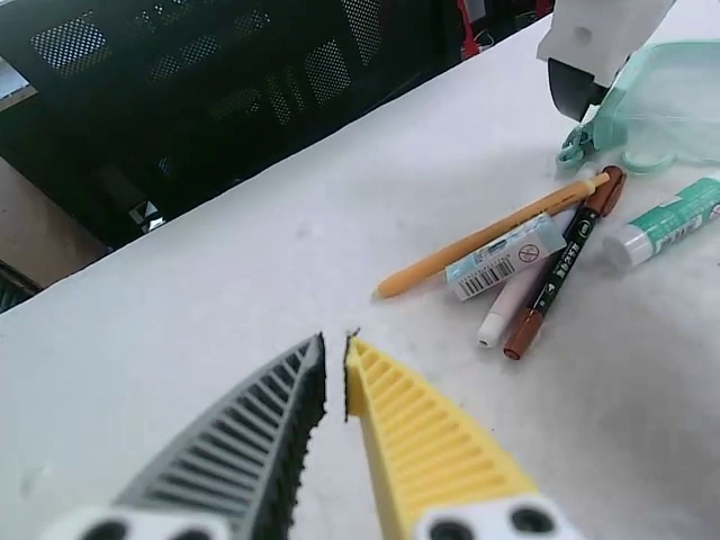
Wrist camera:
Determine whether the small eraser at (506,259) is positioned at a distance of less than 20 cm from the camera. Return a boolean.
False
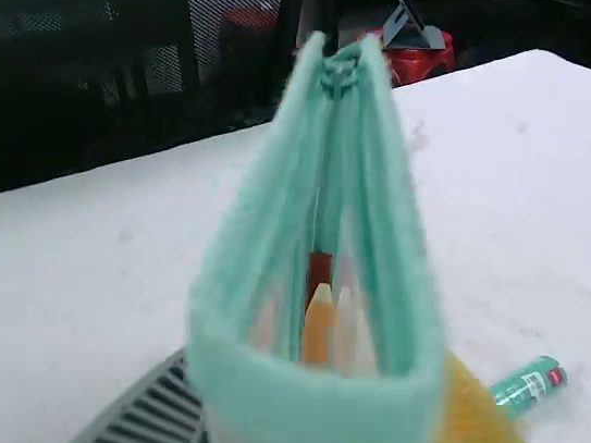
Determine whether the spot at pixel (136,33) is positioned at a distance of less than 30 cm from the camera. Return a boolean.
False
